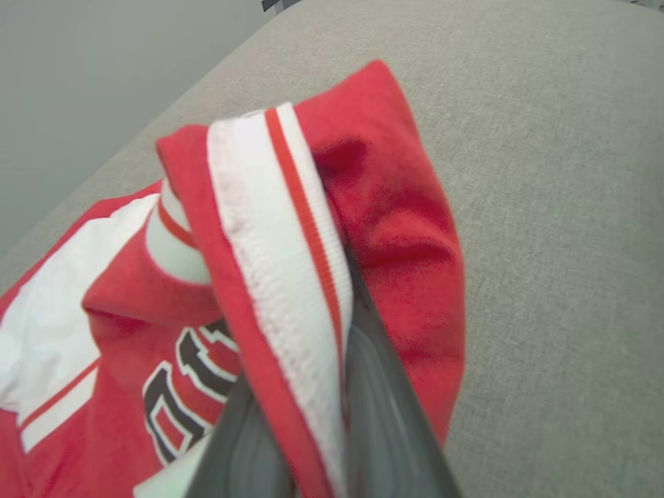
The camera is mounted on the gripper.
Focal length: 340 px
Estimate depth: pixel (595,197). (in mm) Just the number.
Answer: 221
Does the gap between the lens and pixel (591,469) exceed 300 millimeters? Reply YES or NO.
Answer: NO
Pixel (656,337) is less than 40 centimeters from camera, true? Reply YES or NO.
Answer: YES
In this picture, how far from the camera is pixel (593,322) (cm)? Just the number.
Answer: 17.7
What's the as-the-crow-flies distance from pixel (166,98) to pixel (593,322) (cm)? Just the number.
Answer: 64.0
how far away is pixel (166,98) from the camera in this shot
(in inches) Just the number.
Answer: 21.9
